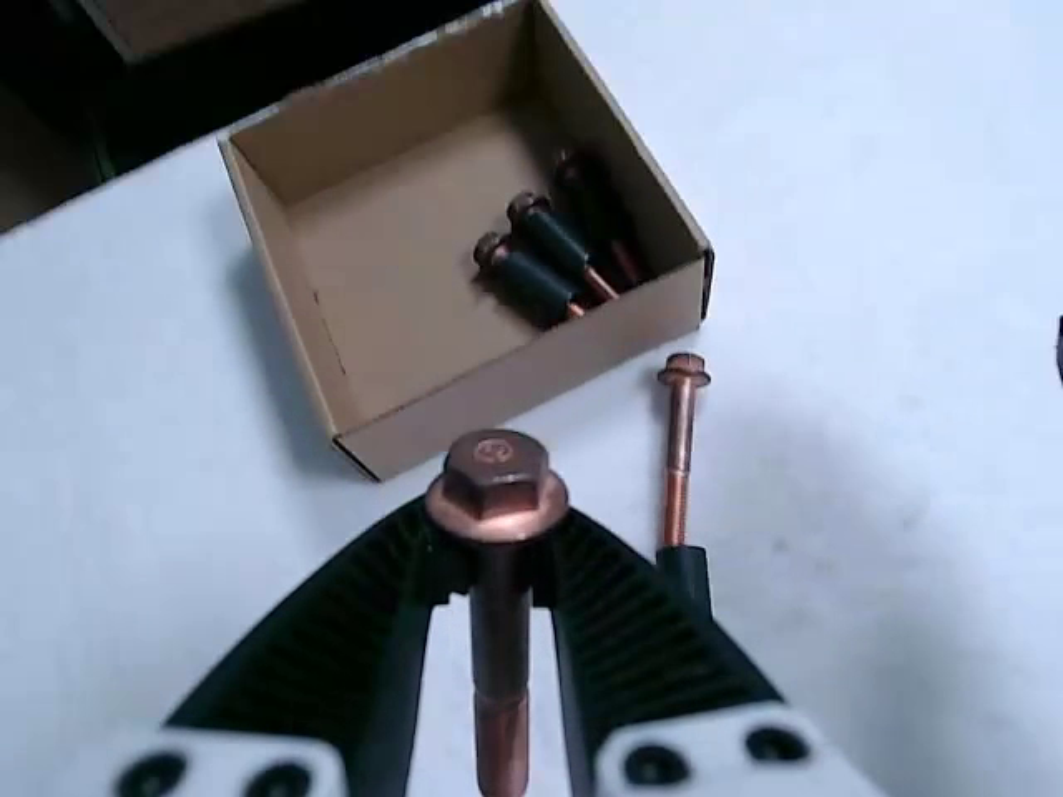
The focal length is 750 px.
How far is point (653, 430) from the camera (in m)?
0.300
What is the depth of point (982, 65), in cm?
35.4
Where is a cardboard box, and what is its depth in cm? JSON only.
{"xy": [517, 391], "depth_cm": 29.1}
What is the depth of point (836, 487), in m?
0.281
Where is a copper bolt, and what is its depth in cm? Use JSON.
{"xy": [495, 666], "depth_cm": 13.9}
